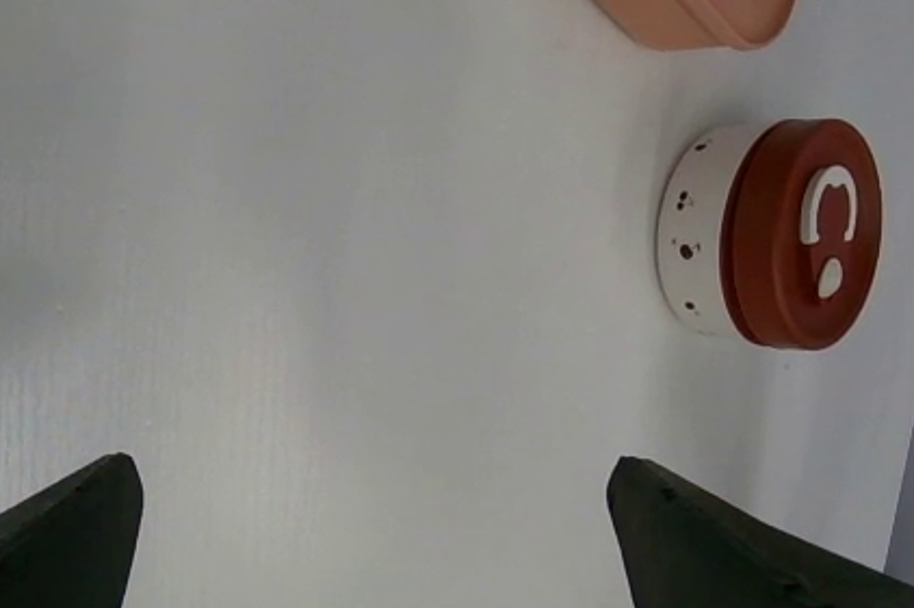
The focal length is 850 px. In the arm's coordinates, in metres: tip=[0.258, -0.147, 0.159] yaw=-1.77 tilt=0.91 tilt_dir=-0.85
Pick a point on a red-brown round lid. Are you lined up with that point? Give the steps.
Red-brown round lid: at (804, 219)
Going straight down, the gripper lands at: (89, 356)
Offset right in the picture ≈ 0.319 m
Offset up in the picture ≈ 0.046 m
Picture right, in the arm's axes = (cos(yaw), sin(yaw)) = (cos(-1.77), sin(-1.77)) = (-0.198, -0.980)
Picture up, in the arm's axes = (-sin(yaw), cos(yaw)) = (0.980, -0.198)
Move = offset right · picture right + offset up · picture up = 0.319 · (-0.198, -0.980) + 0.046 · (0.980, -0.198) = (-0.018, -0.322) m
Target = tip + move = (0.258, -0.147) + (-0.018, -0.322) = (0.240, -0.469) m
Distance to move = √((-0.018)² + (-0.322)²) = 0.323 m
Lined up (within 0.02 m)? 0.323 ≥ 0.02, so no
